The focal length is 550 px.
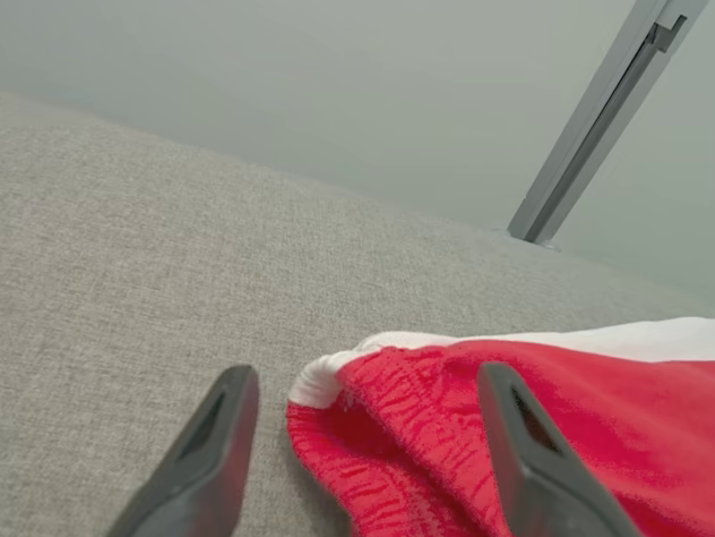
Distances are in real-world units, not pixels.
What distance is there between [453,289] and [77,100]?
0.466 m

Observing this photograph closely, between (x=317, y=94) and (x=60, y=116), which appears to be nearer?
(x=60, y=116)

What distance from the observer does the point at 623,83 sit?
1.926 ft

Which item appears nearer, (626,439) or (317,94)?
(626,439)

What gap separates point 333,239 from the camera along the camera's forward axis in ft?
0.915

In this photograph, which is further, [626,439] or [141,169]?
[141,169]

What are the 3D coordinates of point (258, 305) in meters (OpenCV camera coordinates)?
(-0.038, 0.014, 0.215)

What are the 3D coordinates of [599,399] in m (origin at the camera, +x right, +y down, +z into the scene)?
(0.081, 0.044, 0.180)

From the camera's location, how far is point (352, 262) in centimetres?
26.5

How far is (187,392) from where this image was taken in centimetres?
16.9

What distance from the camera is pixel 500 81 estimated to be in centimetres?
57.2

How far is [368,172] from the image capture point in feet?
2.025

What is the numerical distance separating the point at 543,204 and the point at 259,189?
1.462 ft

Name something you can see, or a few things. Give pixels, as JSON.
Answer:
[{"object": "shorts", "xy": [677, 499]}]

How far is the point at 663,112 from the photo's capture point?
60.2 centimetres

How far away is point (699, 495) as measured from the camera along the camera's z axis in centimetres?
16.8

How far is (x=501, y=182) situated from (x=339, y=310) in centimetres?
45.5

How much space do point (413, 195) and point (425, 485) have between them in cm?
51.1
